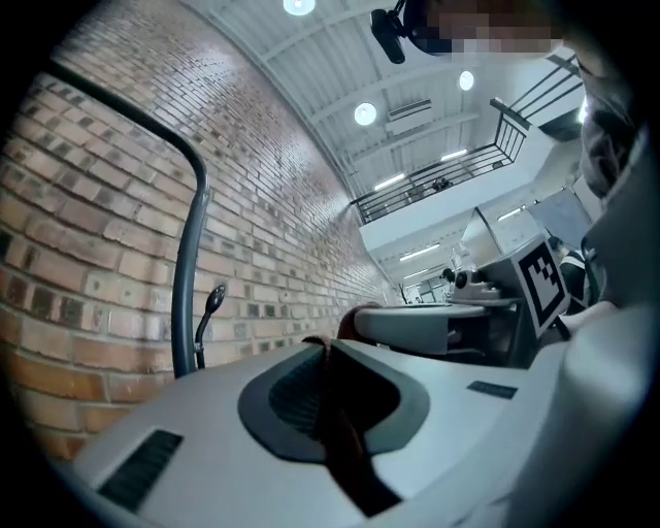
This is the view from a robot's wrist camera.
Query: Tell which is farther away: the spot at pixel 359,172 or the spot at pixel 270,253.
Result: the spot at pixel 359,172
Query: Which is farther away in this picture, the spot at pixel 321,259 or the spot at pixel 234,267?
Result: the spot at pixel 321,259
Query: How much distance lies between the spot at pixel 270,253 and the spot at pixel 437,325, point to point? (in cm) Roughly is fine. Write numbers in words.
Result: sixty-two centimetres
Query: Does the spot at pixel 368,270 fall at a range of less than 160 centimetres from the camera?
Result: no
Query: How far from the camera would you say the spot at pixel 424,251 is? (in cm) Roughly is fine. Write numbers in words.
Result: three hundred ninety-four centimetres
